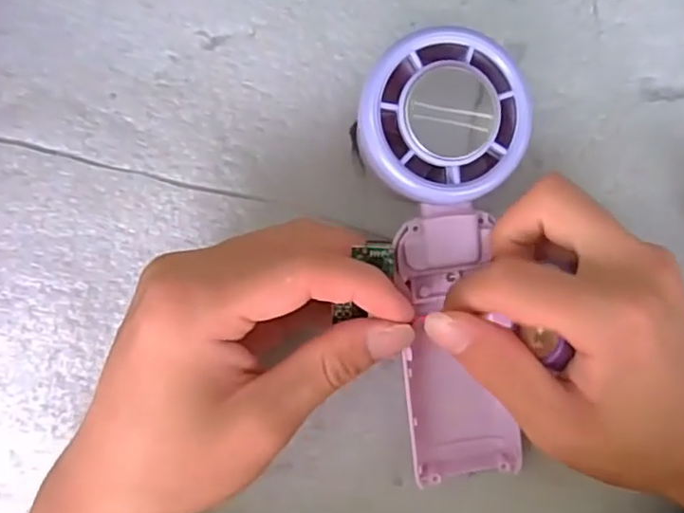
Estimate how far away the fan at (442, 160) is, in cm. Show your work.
Edges: (427, 29), (503, 472)
Physical span ≈ 16.3 cm
Span in pixels = √((503 - 427)² + (472 - 29)²) = 449 px
Focal length ≈ 640 px
Distance = focal length · physical span / span in pixels = 640 · 16.3 / 449 = 23.2 cm
